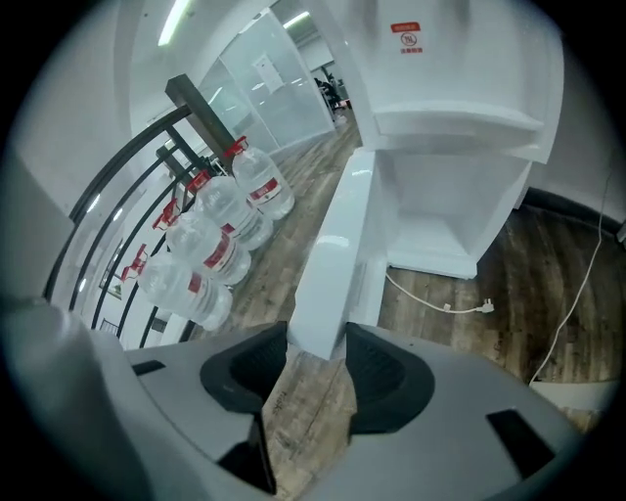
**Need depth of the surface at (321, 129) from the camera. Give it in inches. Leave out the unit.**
86.6

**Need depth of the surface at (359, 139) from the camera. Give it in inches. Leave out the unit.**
53.5

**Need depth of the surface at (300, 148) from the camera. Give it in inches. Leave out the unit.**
83.6

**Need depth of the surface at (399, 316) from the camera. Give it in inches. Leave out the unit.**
15.1

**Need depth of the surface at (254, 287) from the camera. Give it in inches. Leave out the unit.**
28.4

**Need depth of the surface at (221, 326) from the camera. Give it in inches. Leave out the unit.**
26.4

